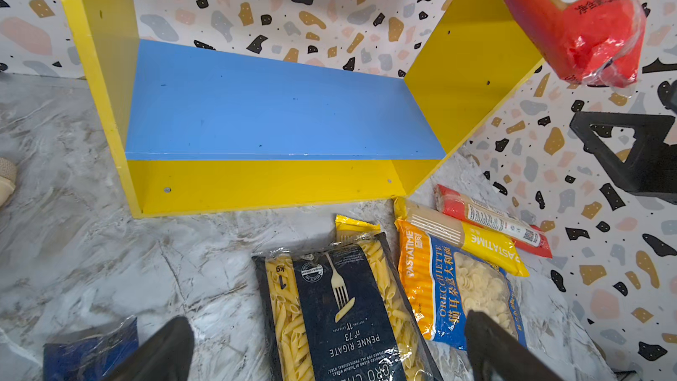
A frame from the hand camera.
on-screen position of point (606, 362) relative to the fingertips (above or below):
below
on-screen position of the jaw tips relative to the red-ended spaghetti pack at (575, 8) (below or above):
below
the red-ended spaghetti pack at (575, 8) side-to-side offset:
14.9 cm to the right
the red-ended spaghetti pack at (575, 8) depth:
17.0 cm
